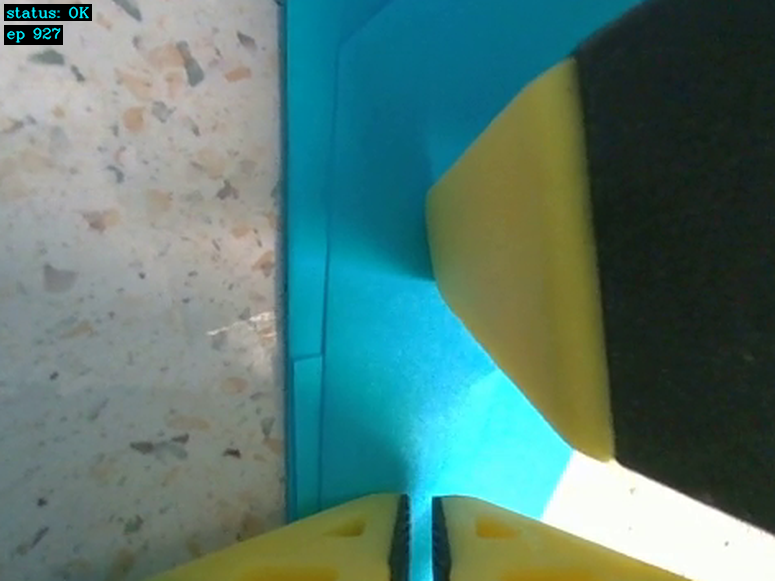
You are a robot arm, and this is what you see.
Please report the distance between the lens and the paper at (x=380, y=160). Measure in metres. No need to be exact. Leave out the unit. 0.09
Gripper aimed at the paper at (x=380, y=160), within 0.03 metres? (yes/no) no
